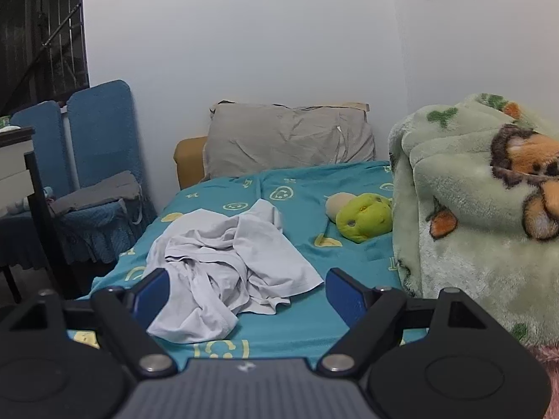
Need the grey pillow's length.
26.7 inches.
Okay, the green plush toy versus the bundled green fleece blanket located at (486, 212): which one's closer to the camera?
The bundled green fleece blanket.
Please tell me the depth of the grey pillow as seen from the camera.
46.5 inches.
